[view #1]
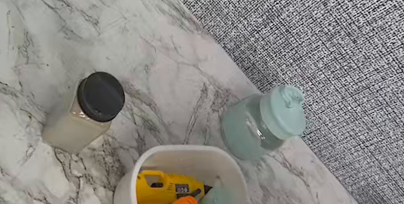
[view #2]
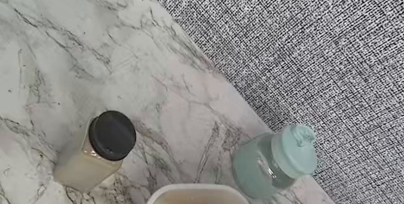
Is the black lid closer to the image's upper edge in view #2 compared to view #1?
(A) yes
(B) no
B
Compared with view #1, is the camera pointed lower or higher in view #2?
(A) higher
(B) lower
A
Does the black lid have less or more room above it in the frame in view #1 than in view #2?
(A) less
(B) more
A
